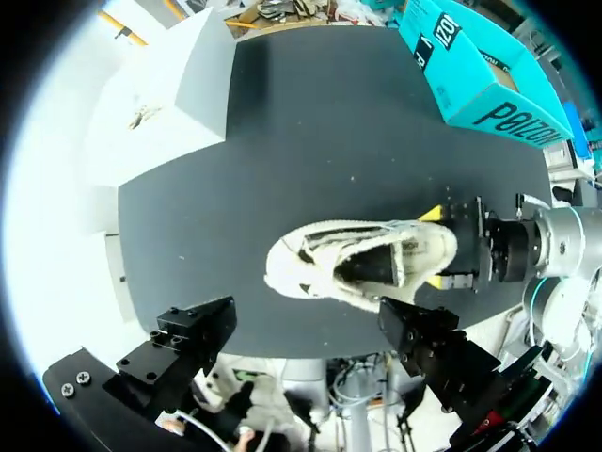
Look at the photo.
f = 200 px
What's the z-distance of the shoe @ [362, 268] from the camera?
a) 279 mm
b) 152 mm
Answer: a)
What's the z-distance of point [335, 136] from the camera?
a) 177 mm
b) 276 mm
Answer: b)
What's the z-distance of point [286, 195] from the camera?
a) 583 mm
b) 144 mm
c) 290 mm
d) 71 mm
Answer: c)
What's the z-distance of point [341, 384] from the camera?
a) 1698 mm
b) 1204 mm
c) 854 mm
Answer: c)
